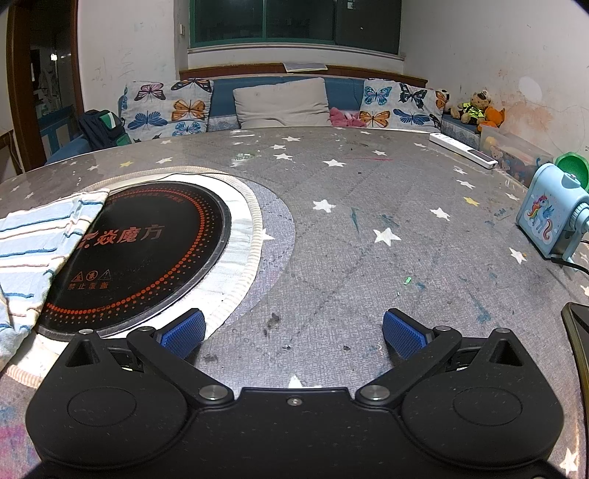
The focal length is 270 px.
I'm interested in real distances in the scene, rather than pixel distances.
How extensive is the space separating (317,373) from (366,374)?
0.95 inches

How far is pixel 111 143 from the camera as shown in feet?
3.730

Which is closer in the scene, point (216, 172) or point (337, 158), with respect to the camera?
point (216, 172)

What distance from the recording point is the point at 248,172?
313 millimetres

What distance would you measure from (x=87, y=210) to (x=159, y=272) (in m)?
0.162

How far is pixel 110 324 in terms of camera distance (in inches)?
5.50

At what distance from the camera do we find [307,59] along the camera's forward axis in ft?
6.711

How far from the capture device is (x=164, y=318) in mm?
148

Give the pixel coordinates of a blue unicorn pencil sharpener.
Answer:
(552, 217)

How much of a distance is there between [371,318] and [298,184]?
0.180 m

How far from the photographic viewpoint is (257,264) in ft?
0.614

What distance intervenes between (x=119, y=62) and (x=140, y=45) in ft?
0.651

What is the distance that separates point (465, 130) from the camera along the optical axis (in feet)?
4.488

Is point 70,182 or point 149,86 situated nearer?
point 70,182

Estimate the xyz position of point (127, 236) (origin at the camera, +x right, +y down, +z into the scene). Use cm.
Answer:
(-14.7, -0.7, 21.4)

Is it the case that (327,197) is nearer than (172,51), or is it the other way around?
(327,197)

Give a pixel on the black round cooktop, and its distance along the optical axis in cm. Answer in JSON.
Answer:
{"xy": [147, 251], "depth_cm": 19.8}

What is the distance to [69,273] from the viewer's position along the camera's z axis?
0.560 ft

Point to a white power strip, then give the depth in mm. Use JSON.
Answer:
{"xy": [464, 149], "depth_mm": 431}

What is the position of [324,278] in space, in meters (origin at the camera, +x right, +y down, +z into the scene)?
(0.020, 0.022, 0.176)
